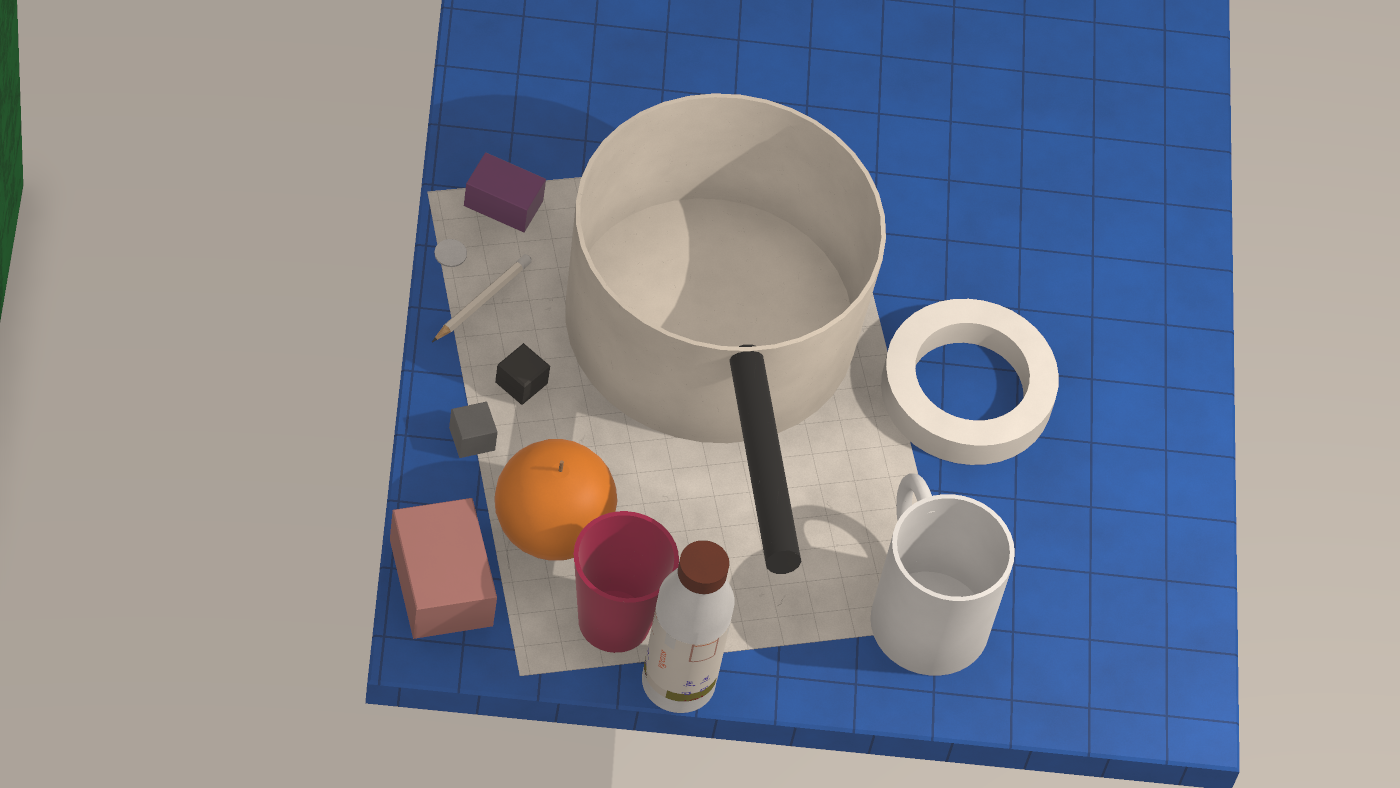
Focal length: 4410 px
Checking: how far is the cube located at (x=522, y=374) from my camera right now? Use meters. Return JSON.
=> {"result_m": 2.85}
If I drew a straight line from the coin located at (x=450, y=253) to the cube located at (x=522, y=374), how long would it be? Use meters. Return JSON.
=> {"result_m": 0.12}
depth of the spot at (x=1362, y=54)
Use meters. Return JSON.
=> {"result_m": 4.05}
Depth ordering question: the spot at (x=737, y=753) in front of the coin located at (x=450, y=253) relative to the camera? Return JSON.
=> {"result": false}
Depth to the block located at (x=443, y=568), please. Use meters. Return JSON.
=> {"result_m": 2.75}
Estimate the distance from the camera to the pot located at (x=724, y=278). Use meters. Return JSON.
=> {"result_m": 2.93}
